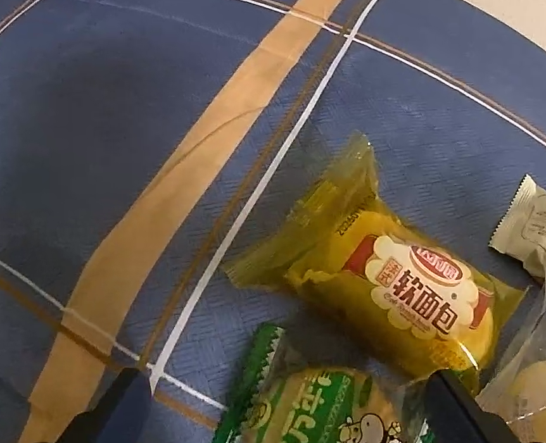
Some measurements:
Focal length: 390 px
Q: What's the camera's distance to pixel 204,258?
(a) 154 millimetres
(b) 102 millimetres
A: a
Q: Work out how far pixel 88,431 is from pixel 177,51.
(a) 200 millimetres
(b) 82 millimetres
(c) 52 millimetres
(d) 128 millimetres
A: a
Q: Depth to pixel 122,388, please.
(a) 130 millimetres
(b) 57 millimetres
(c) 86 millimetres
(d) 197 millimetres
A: c
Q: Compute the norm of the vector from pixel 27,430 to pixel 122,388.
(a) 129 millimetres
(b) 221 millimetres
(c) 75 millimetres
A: c
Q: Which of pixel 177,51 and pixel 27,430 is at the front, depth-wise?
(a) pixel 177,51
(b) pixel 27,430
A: b
